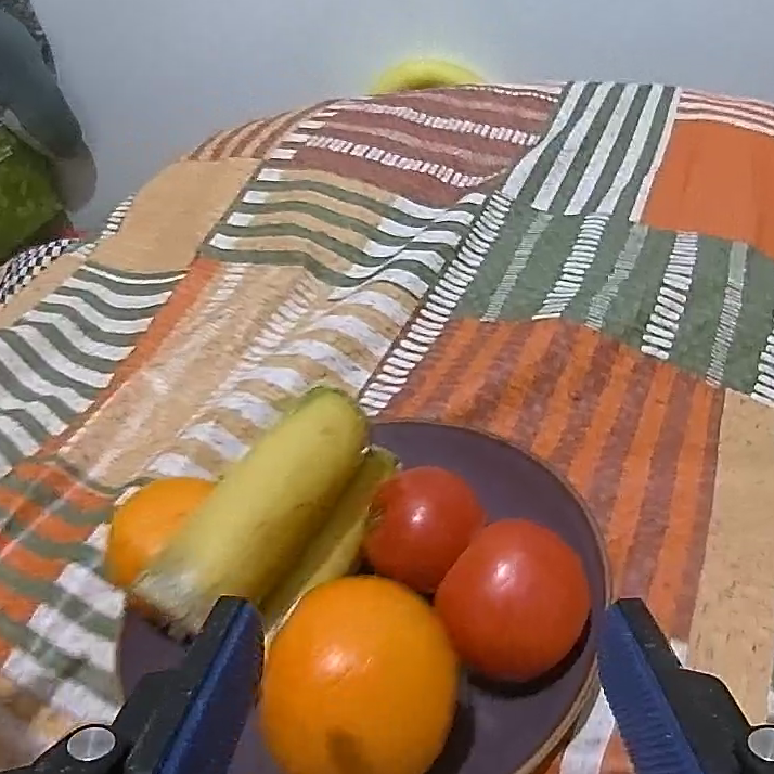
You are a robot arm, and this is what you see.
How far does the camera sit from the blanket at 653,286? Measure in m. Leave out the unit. 0.363
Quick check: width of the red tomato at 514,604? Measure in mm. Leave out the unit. 45
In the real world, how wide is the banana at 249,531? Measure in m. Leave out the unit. 0.037
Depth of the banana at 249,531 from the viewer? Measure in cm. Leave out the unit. 20.8
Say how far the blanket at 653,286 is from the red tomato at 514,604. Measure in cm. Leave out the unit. 24.2
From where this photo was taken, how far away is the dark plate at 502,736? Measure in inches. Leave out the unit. 7.9
